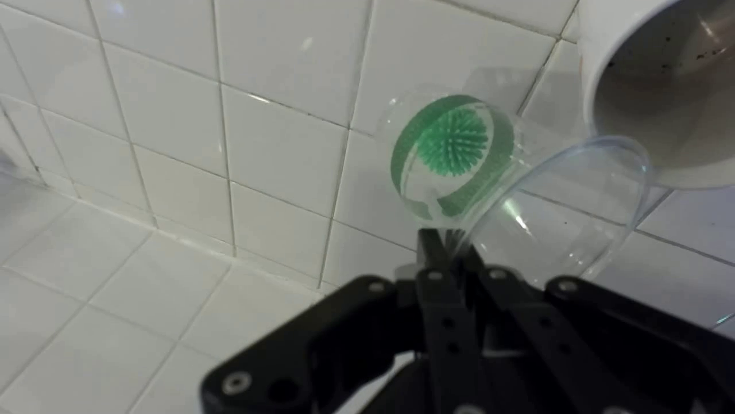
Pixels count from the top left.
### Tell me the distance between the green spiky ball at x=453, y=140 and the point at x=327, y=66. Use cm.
16.5 centimeters

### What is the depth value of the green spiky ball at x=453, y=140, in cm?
17.5 centimeters

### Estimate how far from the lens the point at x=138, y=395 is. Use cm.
41.8 centimeters

